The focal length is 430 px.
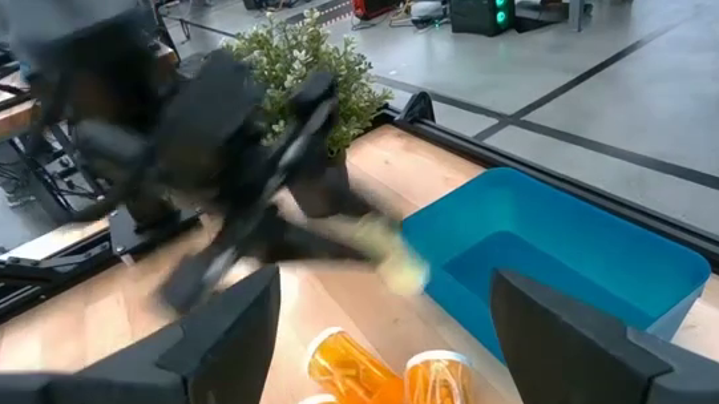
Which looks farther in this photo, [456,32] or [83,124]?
[456,32]

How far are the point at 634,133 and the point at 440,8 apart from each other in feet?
7.89

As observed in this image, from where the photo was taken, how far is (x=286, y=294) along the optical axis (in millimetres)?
431

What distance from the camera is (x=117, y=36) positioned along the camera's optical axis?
0.709ft

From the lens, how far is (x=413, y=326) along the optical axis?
36.1 cm

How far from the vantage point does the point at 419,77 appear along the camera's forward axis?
9.721ft

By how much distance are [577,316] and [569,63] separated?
9.556 ft

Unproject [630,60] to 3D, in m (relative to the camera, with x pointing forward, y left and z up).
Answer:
(2.424, -1.521, 0.793)

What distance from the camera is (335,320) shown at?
0.39 m

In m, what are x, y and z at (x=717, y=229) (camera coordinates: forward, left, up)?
(1.370, -1.141, -0.088)

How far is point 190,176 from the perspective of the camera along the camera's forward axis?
22.7 cm

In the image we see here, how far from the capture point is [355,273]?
431 mm

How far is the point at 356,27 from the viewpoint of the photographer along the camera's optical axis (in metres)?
4.39

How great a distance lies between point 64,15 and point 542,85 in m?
2.58

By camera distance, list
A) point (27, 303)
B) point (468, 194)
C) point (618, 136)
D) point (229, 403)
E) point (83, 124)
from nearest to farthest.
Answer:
point (229, 403), point (83, 124), point (468, 194), point (27, 303), point (618, 136)

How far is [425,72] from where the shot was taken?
118.23 inches

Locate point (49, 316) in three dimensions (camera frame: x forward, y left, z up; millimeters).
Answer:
(501, 375, -139)

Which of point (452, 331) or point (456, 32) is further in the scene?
point (456, 32)

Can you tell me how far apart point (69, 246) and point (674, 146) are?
2061 millimetres

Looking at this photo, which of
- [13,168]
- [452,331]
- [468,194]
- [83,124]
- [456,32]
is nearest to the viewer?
[83,124]

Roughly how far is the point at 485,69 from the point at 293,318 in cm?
272.7

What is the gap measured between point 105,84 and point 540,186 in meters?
0.33

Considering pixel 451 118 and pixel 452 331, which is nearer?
pixel 452 331
